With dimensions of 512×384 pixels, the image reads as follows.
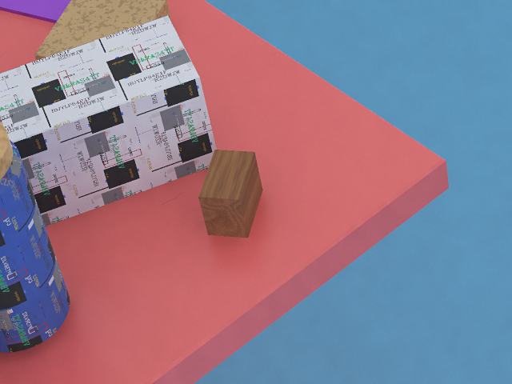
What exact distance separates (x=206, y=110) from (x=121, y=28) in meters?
0.147

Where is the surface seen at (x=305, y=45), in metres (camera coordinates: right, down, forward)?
(0.062, -0.186, 2.153)

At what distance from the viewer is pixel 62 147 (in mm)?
1080

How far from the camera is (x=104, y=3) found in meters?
1.239

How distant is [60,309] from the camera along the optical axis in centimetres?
104.6

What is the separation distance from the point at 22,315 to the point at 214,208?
0.461 ft

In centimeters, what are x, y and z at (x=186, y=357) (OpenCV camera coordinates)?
(-4.2, 10.0, 103.0)

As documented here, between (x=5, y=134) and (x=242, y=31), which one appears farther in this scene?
(x=242, y=31)

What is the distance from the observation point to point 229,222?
1.080m

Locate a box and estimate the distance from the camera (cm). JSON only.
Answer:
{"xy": [107, 119], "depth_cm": 107.7}

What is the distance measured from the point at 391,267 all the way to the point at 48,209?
81.9 centimetres

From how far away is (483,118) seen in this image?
201.5 centimetres

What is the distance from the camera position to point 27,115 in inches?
42.45

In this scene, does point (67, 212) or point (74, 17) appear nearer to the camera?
point (67, 212)

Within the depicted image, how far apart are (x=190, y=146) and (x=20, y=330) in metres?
0.175

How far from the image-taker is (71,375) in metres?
1.030

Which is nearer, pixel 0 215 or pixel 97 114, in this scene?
pixel 0 215

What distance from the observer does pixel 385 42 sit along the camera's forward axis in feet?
7.003
